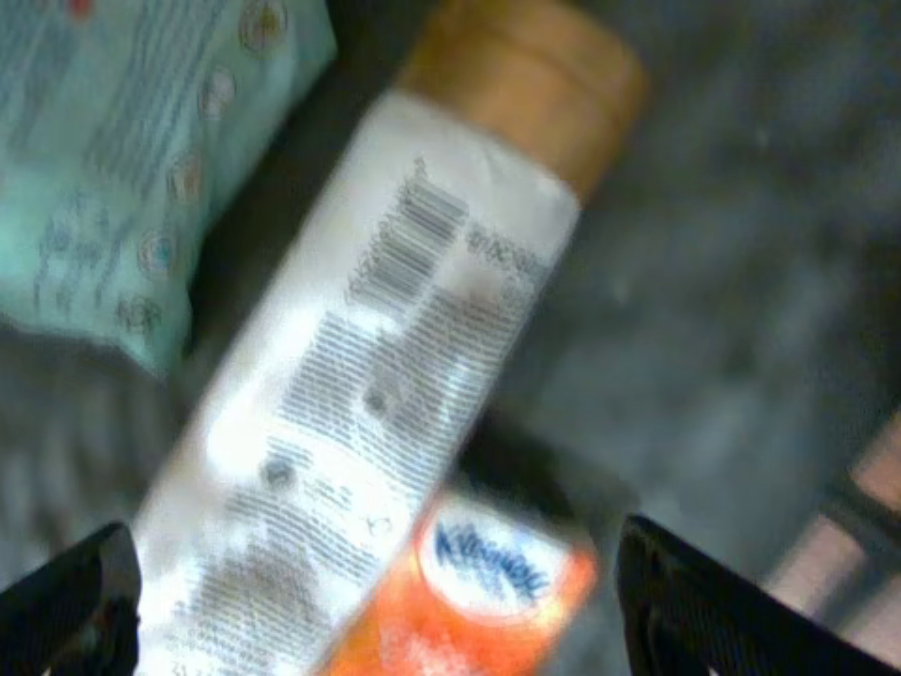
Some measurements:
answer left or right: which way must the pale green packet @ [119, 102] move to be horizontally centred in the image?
Right.
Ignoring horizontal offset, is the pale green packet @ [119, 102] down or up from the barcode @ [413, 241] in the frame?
Up.
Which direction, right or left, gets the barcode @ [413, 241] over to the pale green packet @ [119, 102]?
Left.
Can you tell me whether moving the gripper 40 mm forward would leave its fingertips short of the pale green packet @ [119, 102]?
Yes.
